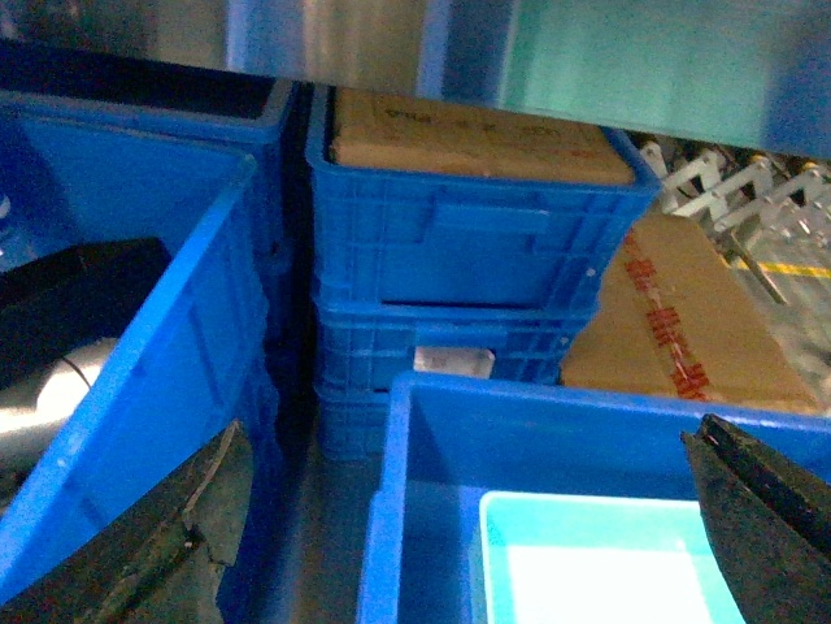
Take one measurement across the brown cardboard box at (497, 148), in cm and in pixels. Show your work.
Actual size: about 29.6 cm
Edge pixels: (335, 125), (630, 167)
Size in pixels = sqrt((630 - 335)^2 + (167 - 125)^2) = 298 px
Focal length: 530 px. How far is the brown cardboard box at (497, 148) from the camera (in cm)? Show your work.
Distance from the camera = focal length * actual size / size in pixels = 530 * 29.6 / 298 = 52.6 cm
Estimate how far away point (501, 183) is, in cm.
47.0
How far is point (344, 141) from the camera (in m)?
0.468
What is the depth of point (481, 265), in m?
0.544
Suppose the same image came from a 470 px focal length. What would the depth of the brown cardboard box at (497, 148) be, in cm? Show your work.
Distance from the camera = focal length * actual size / size in pixels = 470 * 29.6 / 298 = 46.7 cm
